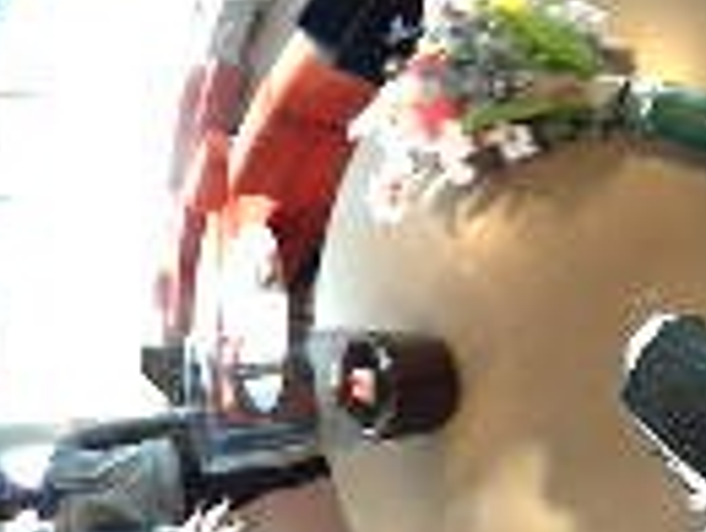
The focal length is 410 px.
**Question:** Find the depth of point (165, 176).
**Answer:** It's roughly 198.9 in from the lens.

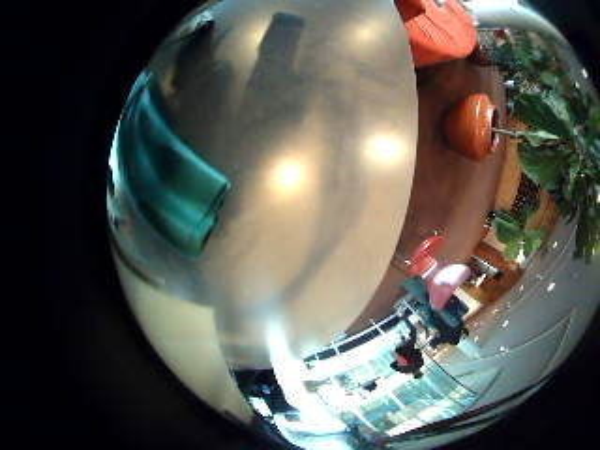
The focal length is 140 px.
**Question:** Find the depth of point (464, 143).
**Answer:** It's roughly 40.5 in from the lens.

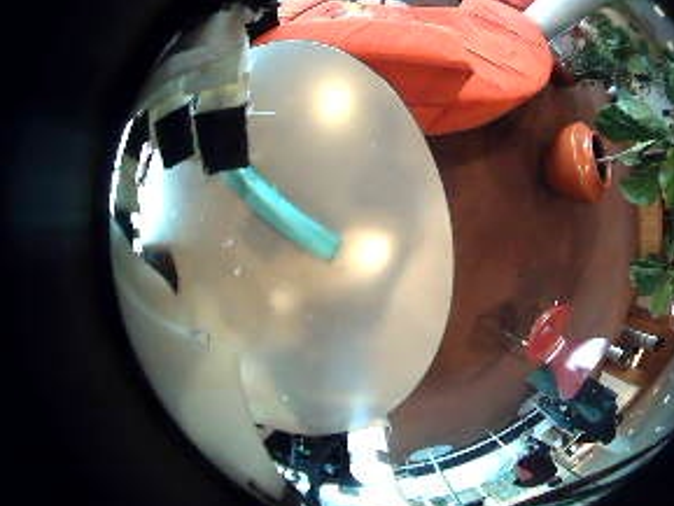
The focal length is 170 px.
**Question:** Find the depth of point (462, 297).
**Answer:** It's roughly 37.6 in from the lens.

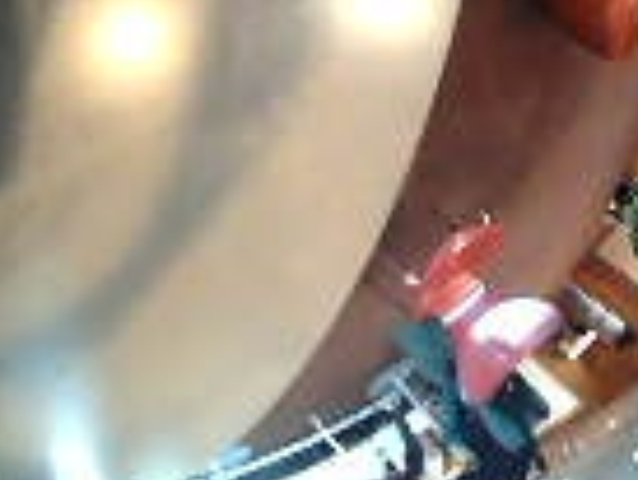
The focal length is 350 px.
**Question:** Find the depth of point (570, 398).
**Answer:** It's roughly 192.9 in from the lens.

